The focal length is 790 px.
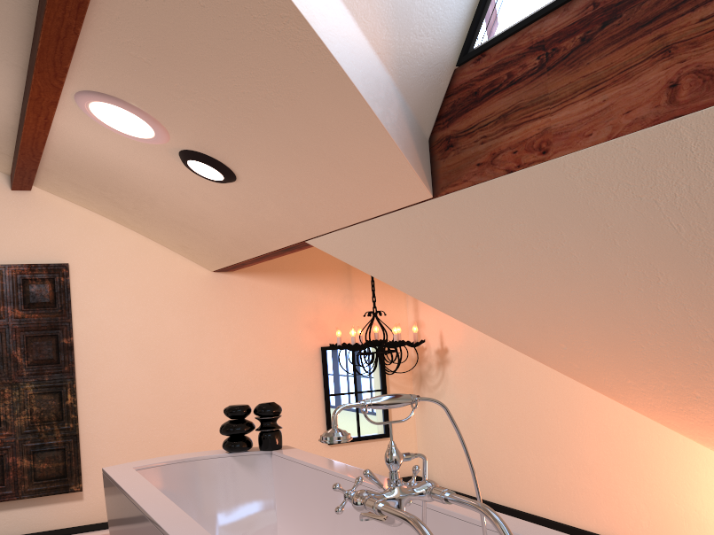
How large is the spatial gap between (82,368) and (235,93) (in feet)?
8.58

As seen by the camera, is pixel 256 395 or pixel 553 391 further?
pixel 256 395

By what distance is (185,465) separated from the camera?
3249 mm

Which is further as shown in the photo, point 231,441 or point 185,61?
point 231,441

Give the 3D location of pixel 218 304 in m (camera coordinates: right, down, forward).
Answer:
(-0.85, 0.23, 4.79)

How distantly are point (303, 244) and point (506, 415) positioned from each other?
5.41 feet

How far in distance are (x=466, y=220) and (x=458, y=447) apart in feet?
9.03

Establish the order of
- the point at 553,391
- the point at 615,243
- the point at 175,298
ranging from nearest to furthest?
the point at 615,243
the point at 553,391
the point at 175,298

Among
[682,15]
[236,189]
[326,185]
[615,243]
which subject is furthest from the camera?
[236,189]

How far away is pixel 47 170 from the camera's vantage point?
3.98 meters

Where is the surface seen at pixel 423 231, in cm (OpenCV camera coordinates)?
(22, -12, 266)

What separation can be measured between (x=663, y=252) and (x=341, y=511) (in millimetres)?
987

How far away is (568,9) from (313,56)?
0.63m

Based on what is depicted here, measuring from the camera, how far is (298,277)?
5041 millimetres

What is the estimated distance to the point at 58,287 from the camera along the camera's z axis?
4350 millimetres

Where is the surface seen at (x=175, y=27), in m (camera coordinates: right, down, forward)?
(-0.48, -0.64, 2.11)

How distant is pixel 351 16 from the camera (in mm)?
2078

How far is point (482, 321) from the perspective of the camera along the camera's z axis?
2.80 metres

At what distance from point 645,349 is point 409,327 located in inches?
124

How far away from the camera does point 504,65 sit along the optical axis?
2.17 meters

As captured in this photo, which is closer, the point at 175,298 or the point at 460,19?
the point at 460,19

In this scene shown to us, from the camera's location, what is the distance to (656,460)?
3.43 metres

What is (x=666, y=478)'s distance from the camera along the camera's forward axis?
134 inches
